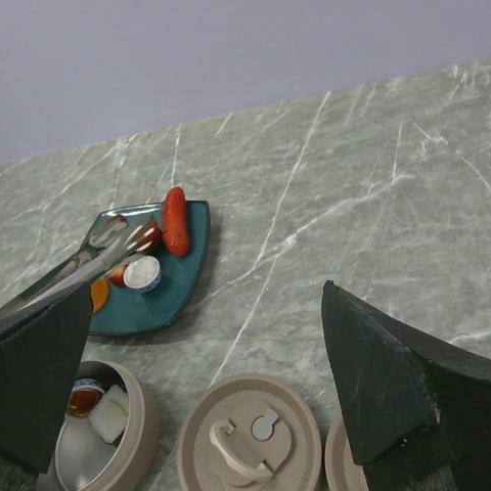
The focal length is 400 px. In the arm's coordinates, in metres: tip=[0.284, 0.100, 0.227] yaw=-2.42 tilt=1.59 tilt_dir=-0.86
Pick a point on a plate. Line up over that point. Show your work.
Plate: at (130, 312)
Going straight down, the gripper lands at: (314, 438)
Error right in the image ~ -0.180 m
Error up in the image ~ 0.146 m
Image right, in the arm's axes = (cos(yaw), sin(yaw)) = (cos(-2.42), sin(-2.42)) = (-0.751, -0.661)
Image up, in the arm's axes = (-sin(yaw), cos(yaw)) = (0.661, -0.751)
Move = error right * image right + error up * image up = -0.180 * (-0.751, -0.661) + 0.146 * (0.661, -0.751) = (0.232, 0.009) m
Goal = tip + move = (0.284, 0.100) + (0.232, 0.009) = (0.516, 0.109) m
Length of the move = sqrt(0.232**2 + 0.009**2) = 0.232 m
Lined up already (within 0.02 m)? 0.232 >= 0.02, so no
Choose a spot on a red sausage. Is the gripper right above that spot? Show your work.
Red sausage: at (175, 227)
Going straight down, the gripper lands at: (314, 438)
Error right in the image ~ -0.120 m
Error up in the image ~ 0.231 m
Image right, in the arm's axes = (cos(yaw), sin(yaw)) = (cos(-2.42), sin(-2.42)) = (-0.751, -0.661)
Image up, in the arm's axes = (-sin(yaw), cos(yaw)) = (0.661, -0.751)
Move = error right * image right + error up * image up = -0.120 * (-0.751, -0.661) + 0.231 * (0.661, -0.751) = (0.243, -0.094) m
Goal = tip + move = (0.284, 0.100) + (0.243, -0.094) = (0.527, 0.006) m
Length of the move = sqrt(0.243**2 + (-0.094)**2) = 0.261 m
Lined up (within 0.02 m)? 0.261 >= 0.02, so no
